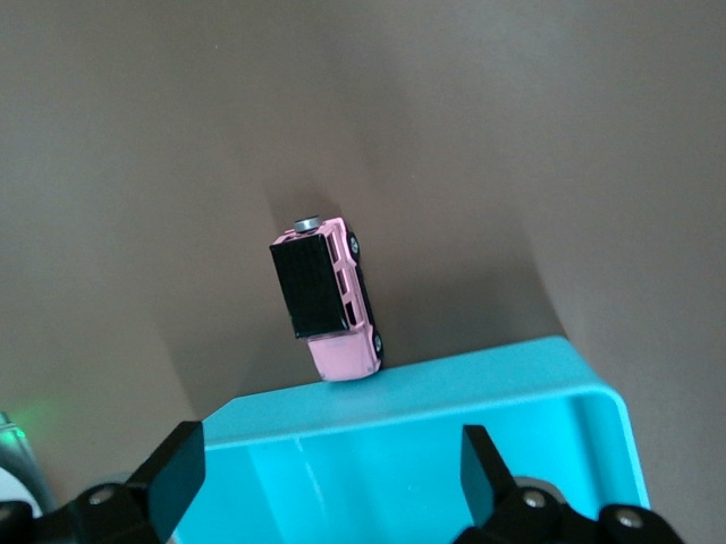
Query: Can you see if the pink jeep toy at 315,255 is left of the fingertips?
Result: Yes
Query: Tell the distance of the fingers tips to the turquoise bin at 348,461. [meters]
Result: 0.249m from the fingertips.
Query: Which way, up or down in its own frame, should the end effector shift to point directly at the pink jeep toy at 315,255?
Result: The gripper should go up.
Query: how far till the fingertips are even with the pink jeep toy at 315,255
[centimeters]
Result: 14.7cm or so.
